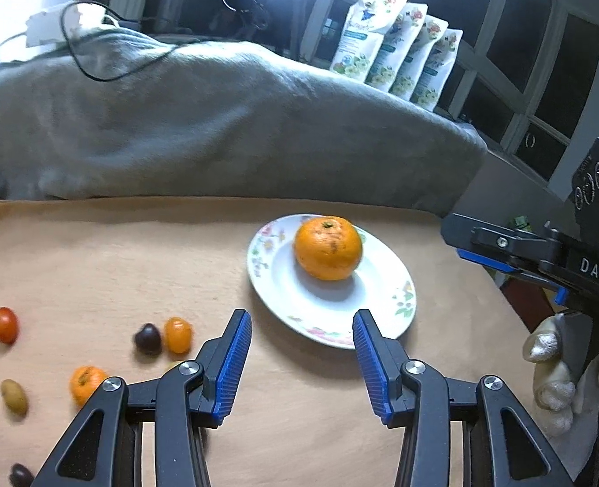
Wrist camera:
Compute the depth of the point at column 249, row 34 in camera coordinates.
The estimated depth of the point at column 249, row 34 from the camera is 12.2 in.
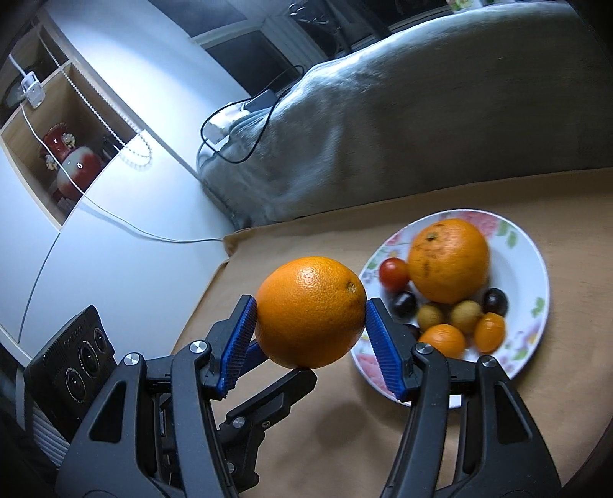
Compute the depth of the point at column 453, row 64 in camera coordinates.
The estimated depth of the point at column 453, row 64 from the camera is 5.0 in.
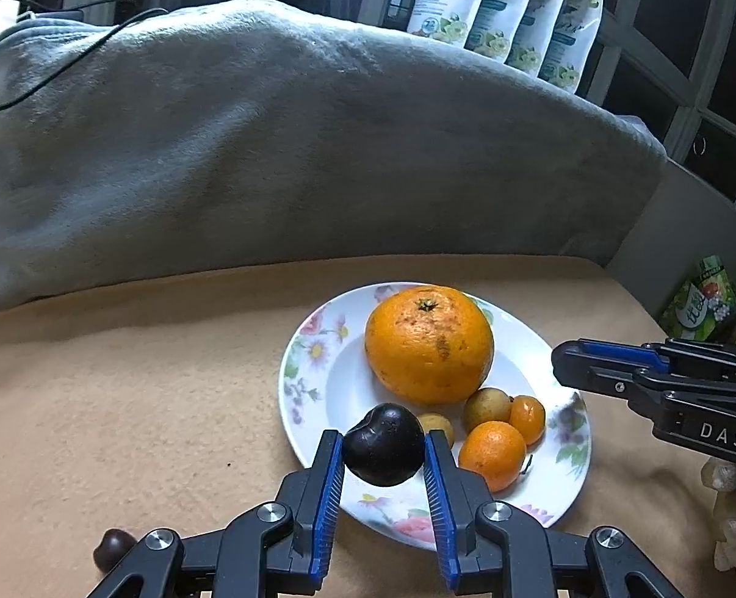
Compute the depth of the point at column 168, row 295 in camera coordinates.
The estimated depth of the point at column 168, row 295 from the camera is 9.3 in.
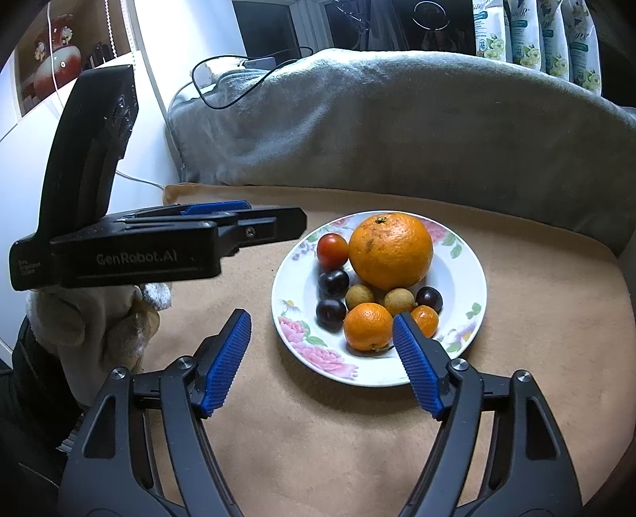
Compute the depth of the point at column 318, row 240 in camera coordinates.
The estimated depth of the point at column 318, row 240 from the camera is 9.0 in.
